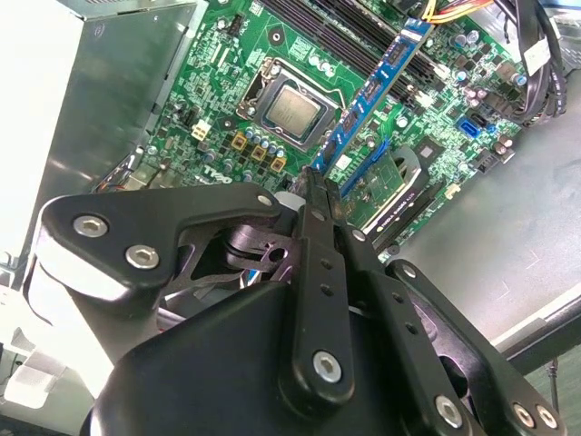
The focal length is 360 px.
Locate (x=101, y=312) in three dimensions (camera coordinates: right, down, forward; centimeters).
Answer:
(-3.7, 1.9, 6.9)

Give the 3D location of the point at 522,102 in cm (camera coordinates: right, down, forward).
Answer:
(17.1, -8.3, 26.1)

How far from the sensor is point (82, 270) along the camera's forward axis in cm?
6.7

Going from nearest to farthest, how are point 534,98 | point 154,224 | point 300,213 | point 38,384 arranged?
1. point 154,224
2. point 300,213
3. point 534,98
4. point 38,384

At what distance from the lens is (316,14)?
0.787ft

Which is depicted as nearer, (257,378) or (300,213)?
(257,378)

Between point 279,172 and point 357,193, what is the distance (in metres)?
0.07

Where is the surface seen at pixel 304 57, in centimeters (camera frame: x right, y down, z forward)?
(1.1, -11.3, 25.9)

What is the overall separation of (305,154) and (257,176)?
46 mm

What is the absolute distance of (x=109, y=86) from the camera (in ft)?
0.59

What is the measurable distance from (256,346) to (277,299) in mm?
16

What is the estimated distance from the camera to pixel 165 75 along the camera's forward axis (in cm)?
27.3

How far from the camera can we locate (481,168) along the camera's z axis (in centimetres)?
28.9

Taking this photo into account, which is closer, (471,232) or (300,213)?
(300,213)

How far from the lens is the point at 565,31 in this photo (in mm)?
207

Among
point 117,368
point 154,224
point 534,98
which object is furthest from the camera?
point 534,98

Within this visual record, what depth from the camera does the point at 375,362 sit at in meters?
0.08

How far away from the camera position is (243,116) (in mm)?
280

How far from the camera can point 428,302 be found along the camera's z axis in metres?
0.11

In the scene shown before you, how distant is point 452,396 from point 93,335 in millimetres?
69

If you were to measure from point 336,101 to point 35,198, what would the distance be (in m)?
0.20

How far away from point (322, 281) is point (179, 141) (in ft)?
0.81

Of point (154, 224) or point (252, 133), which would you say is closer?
point (154, 224)
